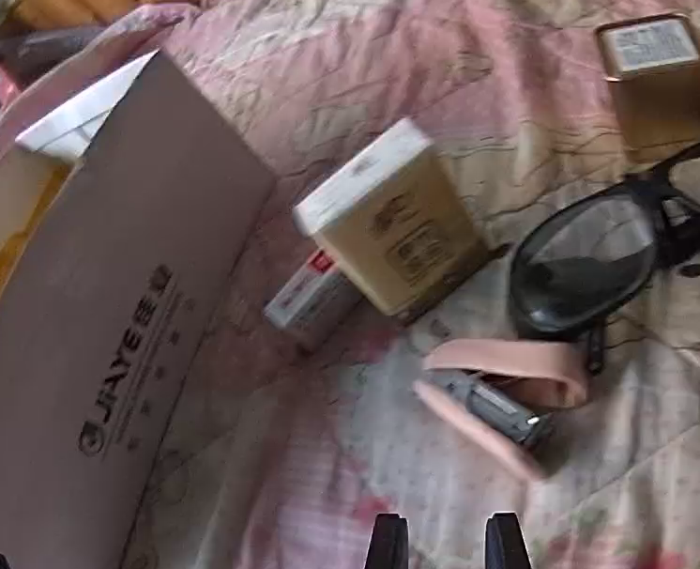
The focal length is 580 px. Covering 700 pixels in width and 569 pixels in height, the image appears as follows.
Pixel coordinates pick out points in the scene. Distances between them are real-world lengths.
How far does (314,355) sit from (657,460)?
0.163 metres

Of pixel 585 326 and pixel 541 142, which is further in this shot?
pixel 541 142

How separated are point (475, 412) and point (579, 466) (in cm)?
4.1

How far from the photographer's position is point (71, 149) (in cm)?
42.0

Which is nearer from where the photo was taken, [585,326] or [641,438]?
[641,438]

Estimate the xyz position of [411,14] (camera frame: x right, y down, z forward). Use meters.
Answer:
(0.042, -0.220, 0.432)

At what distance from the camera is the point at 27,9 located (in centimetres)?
84.1

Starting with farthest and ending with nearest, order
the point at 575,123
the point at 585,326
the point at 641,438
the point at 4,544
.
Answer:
the point at 575,123 → the point at 4,544 → the point at 585,326 → the point at 641,438

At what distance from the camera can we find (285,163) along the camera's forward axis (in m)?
0.389

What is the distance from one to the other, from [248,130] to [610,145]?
28.9 cm

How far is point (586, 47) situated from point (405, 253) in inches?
7.55

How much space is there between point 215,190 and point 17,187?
23.2cm

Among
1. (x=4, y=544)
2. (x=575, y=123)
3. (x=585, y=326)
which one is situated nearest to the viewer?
(x=585, y=326)

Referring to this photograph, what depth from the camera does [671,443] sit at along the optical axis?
16.7 cm

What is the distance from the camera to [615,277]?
0.692 ft

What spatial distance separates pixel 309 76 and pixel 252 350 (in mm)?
254

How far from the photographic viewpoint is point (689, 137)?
0.224 m

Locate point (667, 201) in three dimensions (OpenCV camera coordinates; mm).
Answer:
(122, -37, 201)

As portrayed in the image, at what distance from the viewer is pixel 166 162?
0.310m

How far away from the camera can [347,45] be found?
45.1 centimetres

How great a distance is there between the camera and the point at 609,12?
1.038 ft

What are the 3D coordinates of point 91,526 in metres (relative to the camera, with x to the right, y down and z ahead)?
(-0.139, 0.117, 0.260)

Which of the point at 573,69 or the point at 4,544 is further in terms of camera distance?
the point at 573,69
